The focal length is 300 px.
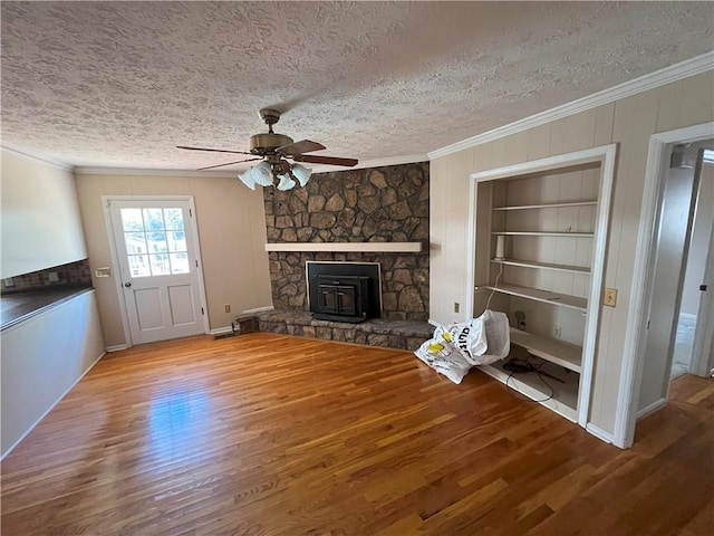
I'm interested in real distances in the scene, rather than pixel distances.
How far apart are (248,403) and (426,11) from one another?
3.00m

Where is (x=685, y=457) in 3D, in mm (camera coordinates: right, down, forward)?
(2176, 1252, 1985)

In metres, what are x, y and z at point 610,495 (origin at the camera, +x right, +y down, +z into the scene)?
(1.47, 1.32, 1.74)

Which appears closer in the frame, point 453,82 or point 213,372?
point 453,82

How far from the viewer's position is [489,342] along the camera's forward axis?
2.86 meters

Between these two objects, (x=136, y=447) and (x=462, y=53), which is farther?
(x=136, y=447)

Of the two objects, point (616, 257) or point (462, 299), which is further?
point (462, 299)

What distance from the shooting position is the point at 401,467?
198 centimetres

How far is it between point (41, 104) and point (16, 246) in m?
1.50

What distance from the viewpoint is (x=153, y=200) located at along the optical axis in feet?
13.3

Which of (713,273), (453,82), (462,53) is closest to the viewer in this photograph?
(462,53)

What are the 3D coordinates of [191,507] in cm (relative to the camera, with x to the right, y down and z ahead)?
(-96, 138, 173)

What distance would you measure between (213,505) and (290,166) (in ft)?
7.10

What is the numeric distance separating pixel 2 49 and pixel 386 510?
2.86 metres

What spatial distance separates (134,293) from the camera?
13.4 feet

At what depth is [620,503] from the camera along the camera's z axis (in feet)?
5.55

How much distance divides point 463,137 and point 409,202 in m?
1.09

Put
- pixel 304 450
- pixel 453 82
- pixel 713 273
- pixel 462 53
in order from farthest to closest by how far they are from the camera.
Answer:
pixel 713 273 → pixel 304 450 → pixel 453 82 → pixel 462 53

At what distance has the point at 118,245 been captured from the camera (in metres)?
3.96

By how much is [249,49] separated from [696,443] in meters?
3.68

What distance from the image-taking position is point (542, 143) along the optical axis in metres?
2.37

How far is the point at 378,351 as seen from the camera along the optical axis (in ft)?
12.4

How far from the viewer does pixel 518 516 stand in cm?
163
